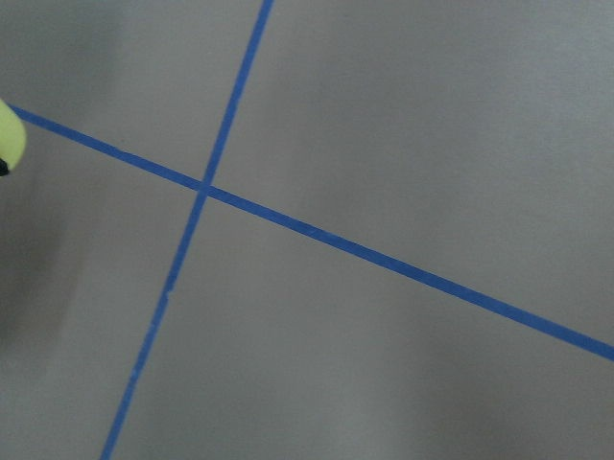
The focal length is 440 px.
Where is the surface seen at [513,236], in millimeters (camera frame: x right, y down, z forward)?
(162, 6, 347)

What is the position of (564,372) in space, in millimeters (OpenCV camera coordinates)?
(195, 109, 334)

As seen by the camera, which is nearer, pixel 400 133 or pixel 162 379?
pixel 400 133

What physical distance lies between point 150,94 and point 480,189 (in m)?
0.316

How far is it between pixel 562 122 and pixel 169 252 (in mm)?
352

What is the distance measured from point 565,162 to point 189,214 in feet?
1.049

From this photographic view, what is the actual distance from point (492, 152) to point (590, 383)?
0.623 feet

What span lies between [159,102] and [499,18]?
12.18 inches

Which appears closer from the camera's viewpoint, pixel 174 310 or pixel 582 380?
pixel 582 380

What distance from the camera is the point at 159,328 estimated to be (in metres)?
0.414

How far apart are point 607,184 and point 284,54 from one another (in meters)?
0.285

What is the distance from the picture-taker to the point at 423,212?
0.364 metres

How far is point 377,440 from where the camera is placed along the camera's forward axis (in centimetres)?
36.3

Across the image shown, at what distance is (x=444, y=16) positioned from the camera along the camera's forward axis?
36.9cm

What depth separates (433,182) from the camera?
0.364m

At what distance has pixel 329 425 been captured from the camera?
37.3 centimetres

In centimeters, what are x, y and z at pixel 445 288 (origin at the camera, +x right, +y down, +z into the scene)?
(11.2, 4.9, 35.7)

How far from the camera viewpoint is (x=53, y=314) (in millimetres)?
442

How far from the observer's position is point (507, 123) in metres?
0.353

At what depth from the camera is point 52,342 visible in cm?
44.1

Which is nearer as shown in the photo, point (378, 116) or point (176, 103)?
point (378, 116)
